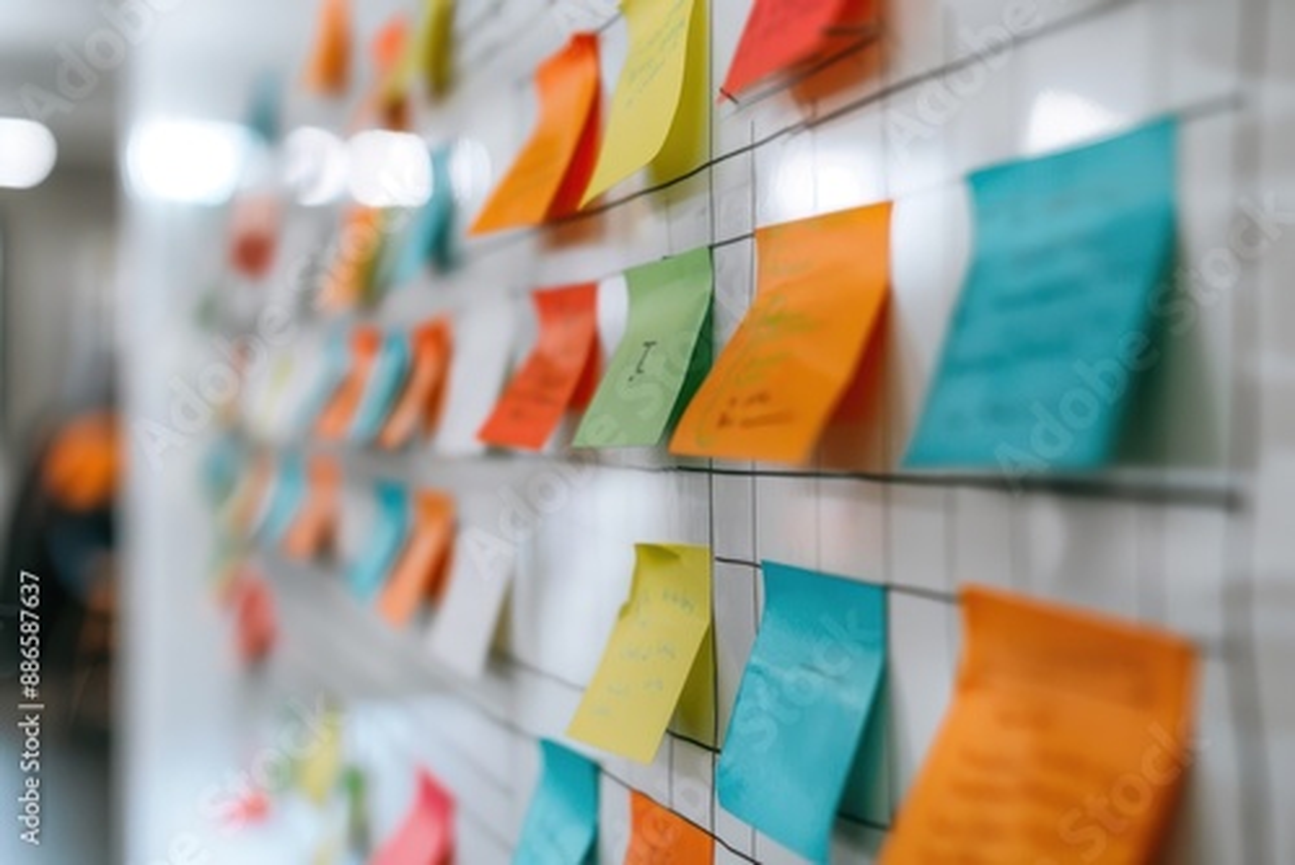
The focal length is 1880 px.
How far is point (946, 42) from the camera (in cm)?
48.6
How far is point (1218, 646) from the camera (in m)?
0.423
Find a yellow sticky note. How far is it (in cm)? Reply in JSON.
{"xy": [651, 653], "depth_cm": 61.4}
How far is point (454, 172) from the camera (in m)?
0.832
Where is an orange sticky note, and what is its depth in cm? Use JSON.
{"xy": [793, 340], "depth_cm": 52.2}
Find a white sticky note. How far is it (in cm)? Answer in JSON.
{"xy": [475, 374], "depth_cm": 78.5}
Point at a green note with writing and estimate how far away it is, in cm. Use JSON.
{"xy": [653, 356], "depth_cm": 60.5}
